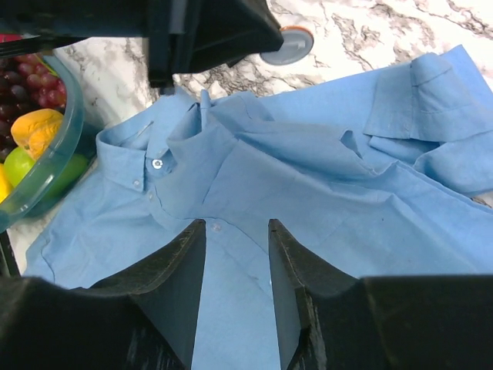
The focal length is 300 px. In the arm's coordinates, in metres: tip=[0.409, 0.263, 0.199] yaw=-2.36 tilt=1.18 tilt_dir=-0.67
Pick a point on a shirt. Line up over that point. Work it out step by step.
Shirt: pixel (393, 122)
Where the gripper would land: (286, 252)
Error right in the image ~ 0.113 m
Error up in the image ~ 0.121 m
Image right, in the arm's axes = (cos(yaw), sin(yaw)) = (cos(-2.36), sin(-2.36)) = (-0.710, -0.704)
Image up, in the arm's axes = (-sin(yaw), cos(yaw)) = (0.704, -0.710)
Move = error right * image right + error up * image up = 0.113 * (-0.710, -0.704) + 0.121 * (0.704, -0.710) = (0.005, -0.165) m
Goal = tip + move = (0.409, 0.263) + (0.005, -0.165) = (0.414, 0.098) m
Distance to move = sqrt(0.005**2 + (-0.165)**2) = 0.165 m
Lined up before the move (within 0.02 m)? 0.165 >= 0.02, so no
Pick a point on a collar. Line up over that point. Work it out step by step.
Collar: pixel (124, 146)
Where the gripper would land: (286, 252)
Error right in the image ~ -0.201 m
Error up in the image ~ 0.138 m
Image right, in the arm's axes = (cos(yaw), sin(yaw)) = (cos(-2.36), sin(-2.36)) = (-0.710, -0.704)
Image up, in the arm's axes = (-sin(yaw), cos(yaw)) = (0.704, -0.710)
Move = error right * image right + error up * image up = -0.201 * (-0.710, -0.704) + 0.138 * (0.704, -0.710) = (0.240, 0.044) m
Goal = tip + move = (0.409, 0.263) + (0.240, 0.044) = (0.649, 0.307) m
Distance to move = sqrt(0.240**2 + 0.044**2) = 0.244 m
Lined up before the move (within 0.02 m)? 0.244 >= 0.02, so no
